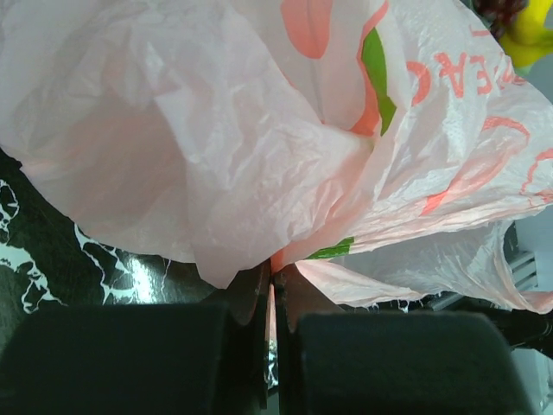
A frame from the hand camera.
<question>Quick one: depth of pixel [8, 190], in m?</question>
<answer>0.229 m</answer>
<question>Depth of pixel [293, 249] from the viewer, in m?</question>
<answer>0.121 m</answer>
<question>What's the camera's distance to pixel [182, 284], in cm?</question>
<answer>29.2 cm</answer>
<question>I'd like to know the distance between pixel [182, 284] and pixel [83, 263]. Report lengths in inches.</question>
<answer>3.1 in</answer>
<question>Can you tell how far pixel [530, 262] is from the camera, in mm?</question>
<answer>698 mm</answer>
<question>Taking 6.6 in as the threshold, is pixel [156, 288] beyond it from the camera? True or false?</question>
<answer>true</answer>
